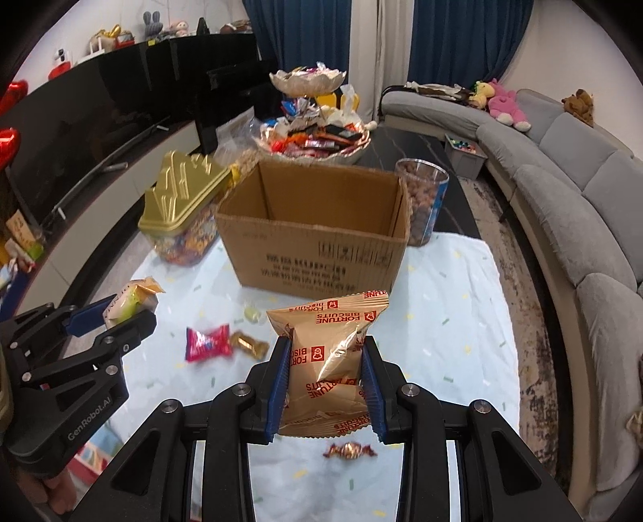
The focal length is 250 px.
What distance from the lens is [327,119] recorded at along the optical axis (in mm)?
766

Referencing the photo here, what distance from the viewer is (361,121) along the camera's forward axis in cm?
71.7

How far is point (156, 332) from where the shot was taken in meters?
0.330

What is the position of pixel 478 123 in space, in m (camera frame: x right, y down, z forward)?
(1.120, -1.120, 1.297)

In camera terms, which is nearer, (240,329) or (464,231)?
(240,329)

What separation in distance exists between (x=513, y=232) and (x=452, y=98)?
1238 mm

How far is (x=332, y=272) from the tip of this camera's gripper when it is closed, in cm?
17.9

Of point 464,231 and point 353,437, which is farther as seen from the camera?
point 464,231

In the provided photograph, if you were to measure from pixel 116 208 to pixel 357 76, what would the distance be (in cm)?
226.1

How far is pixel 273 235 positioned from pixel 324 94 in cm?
46.5

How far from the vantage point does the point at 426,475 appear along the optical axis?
0.040 meters

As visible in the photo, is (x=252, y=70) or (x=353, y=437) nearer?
(x=353, y=437)

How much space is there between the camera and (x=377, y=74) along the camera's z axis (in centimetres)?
174.2

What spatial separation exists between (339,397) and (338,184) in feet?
1.084

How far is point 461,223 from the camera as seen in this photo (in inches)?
19.78

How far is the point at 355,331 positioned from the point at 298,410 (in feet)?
0.145

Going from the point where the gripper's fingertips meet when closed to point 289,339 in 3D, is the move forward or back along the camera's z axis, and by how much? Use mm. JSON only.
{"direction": "back", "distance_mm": 19}

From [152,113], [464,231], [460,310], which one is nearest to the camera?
[460,310]

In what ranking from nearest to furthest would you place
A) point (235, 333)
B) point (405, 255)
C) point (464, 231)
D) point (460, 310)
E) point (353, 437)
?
point (353, 437) < point (235, 333) < point (460, 310) < point (405, 255) < point (464, 231)

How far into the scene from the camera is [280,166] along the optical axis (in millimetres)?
358

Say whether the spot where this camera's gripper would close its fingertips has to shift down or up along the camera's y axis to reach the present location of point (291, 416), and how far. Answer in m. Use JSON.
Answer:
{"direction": "down", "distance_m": 0.029}

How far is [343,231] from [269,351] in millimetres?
189

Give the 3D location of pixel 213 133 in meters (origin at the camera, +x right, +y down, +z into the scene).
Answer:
(-0.909, -1.162, 1.622)

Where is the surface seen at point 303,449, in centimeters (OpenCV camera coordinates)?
(-2.6, 20.4, 24.1)

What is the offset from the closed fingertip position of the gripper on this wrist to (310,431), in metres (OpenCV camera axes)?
(-0.008, 0.039, -0.026)

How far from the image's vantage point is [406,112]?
1.435 meters

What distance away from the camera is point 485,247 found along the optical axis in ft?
1.465
